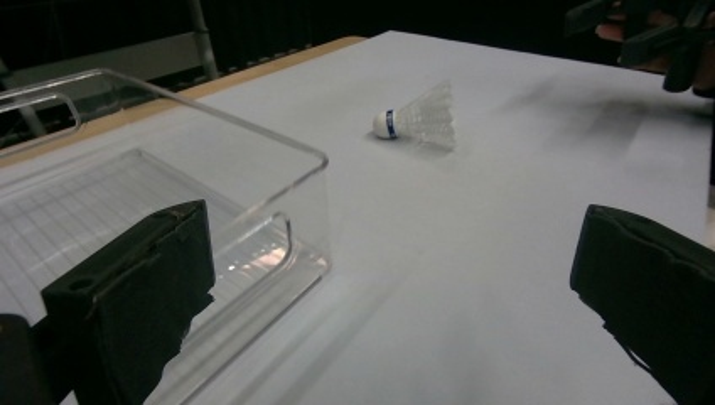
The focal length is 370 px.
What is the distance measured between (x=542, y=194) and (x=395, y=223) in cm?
12.6

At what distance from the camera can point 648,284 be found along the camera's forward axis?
0.227 ft

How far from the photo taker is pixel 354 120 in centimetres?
40.1

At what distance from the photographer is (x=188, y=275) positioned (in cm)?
7.9

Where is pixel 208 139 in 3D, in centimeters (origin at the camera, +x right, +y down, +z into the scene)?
(-10.4, -4.4, 25.3)

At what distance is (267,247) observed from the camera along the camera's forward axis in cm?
17.2

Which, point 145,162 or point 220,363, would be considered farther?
point 145,162

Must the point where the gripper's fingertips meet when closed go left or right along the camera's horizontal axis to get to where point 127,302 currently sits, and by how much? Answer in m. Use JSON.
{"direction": "left", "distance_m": 0.048}

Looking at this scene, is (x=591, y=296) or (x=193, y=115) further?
(x=193, y=115)

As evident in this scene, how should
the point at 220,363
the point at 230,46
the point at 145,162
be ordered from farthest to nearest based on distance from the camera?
the point at 230,46 → the point at 145,162 → the point at 220,363

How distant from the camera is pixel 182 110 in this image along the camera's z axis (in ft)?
0.831

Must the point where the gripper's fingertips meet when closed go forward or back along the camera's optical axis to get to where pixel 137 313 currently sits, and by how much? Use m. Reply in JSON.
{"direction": "back", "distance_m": 0.050}

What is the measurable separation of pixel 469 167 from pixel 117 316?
0.995 ft

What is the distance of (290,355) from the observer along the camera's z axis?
0.186m

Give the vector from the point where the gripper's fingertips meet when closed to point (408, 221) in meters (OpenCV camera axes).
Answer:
(0.028, 0.006, 0.154)

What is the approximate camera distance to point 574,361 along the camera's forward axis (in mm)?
185

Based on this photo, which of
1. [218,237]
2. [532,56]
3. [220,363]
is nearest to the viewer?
[218,237]

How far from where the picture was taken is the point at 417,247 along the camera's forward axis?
24.7 cm

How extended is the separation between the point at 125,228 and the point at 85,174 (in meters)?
0.099

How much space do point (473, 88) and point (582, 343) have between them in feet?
1.168

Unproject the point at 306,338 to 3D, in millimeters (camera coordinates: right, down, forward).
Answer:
(-27, 72, 194)

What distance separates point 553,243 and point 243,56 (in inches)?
68.41

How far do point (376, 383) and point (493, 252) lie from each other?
11.9cm

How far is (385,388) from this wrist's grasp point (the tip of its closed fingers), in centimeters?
10.1

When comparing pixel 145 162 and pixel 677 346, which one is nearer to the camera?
pixel 677 346

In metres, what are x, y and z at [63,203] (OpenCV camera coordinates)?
(-0.231, 0.000, 0.284)

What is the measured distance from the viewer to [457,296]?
21.6 cm
